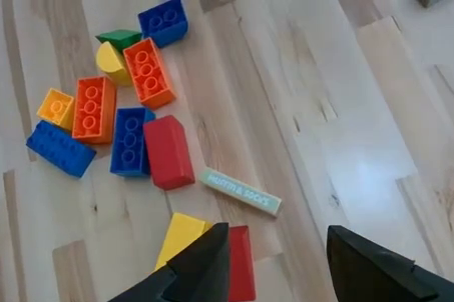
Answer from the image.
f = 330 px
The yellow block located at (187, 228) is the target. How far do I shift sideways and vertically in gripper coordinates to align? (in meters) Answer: It's 0.062m left and 0.075m down in the gripper's frame.
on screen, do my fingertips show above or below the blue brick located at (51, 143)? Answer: The fingertips appear below the blue brick located at (51, 143) in the picture.
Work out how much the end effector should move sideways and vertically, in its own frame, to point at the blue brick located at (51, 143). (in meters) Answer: Aligning the claw with the blue brick located at (51, 143) in gripper coordinates takes 0.207m left and 0.021m down.
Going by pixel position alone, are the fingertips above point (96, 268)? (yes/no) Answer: Yes.
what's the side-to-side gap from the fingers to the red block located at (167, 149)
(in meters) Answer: Roughly 0.083m left.
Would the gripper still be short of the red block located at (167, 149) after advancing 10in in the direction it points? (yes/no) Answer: no
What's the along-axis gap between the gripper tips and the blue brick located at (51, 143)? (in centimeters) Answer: Around 21.8cm to go.
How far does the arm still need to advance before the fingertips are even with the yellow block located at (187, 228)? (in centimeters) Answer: 14.4cm ahead.
